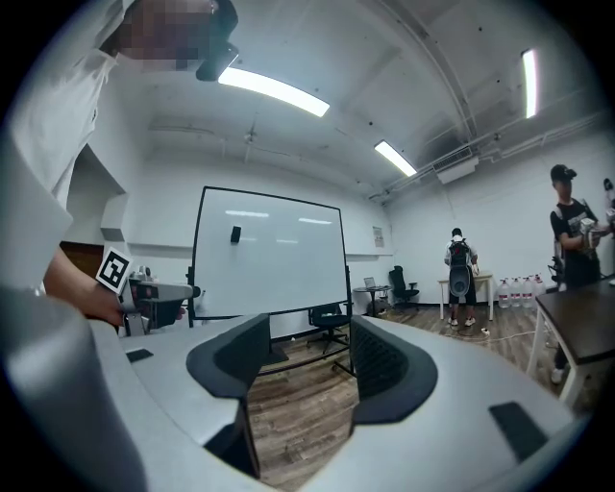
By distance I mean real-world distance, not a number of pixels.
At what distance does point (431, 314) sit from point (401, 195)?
3544 mm

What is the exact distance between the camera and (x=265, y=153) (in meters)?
2.404

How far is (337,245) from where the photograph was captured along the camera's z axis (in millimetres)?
1399

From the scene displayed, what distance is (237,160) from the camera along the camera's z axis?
2408 millimetres

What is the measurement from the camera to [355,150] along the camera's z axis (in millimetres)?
2695

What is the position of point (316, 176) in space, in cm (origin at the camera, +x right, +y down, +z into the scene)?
(20.4, -158.8, 317.8)

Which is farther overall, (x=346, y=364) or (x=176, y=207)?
(x=176, y=207)

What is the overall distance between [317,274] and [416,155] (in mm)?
3778

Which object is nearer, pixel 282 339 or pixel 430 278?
pixel 282 339

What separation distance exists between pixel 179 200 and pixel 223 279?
6.503 ft

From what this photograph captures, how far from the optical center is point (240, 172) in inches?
94.54

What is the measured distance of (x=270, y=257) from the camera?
1071mm

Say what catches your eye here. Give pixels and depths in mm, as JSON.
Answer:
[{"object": "black eraser", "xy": [235, 233], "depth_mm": 946}, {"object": "office chair", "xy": [329, 322], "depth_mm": 1869}, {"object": "whiteboard", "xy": [269, 255], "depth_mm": 1070}]

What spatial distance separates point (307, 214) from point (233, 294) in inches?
34.93

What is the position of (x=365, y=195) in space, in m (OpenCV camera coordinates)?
(1.701, -1.448, 3.985)

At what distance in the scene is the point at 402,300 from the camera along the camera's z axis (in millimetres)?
3798

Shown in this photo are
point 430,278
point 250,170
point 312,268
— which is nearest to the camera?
point 312,268

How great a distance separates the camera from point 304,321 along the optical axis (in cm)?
252.7
